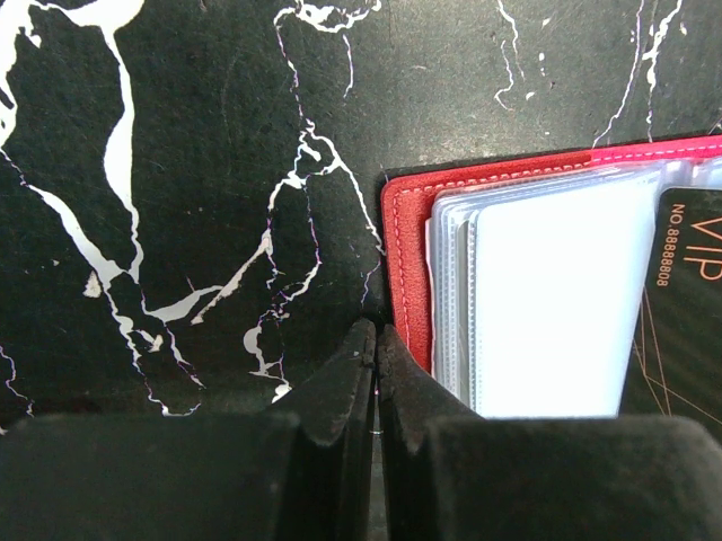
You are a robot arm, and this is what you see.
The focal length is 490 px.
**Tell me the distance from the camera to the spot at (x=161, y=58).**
about 4.3 in

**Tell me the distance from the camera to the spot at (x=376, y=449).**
about 6.7 in

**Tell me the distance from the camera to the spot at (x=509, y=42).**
about 4.5 in

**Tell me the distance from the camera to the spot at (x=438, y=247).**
about 5.3 in

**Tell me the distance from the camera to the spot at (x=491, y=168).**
about 5.0 in

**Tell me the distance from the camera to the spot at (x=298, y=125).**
about 4.7 in

